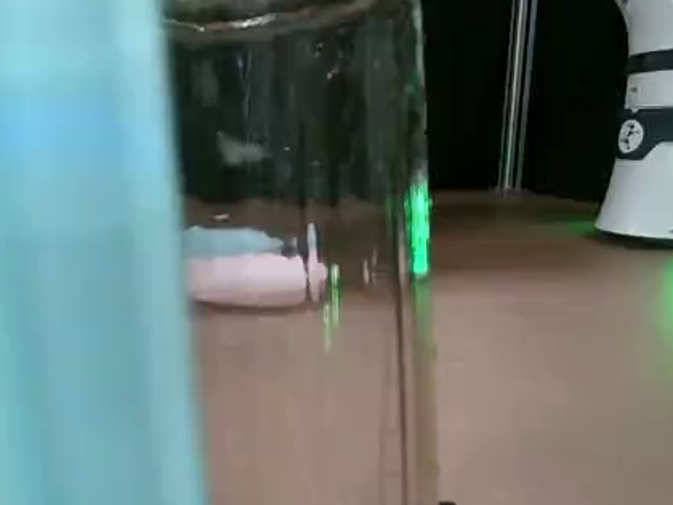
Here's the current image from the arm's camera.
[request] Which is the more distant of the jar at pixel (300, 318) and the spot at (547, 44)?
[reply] I think the spot at (547, 44).
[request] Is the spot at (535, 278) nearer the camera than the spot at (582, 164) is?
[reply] yes
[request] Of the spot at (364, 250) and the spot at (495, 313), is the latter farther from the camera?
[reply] yes
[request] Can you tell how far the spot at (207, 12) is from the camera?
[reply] I'd estimate 3.4 inches.
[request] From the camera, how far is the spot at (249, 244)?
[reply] Estimated at 4.0 inches.
